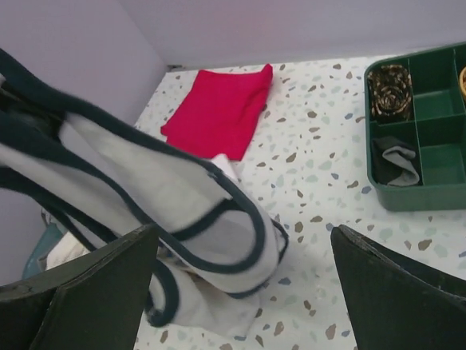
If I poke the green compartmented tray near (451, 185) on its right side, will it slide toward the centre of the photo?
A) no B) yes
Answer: B
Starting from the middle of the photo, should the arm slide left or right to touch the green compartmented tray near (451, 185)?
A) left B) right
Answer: B
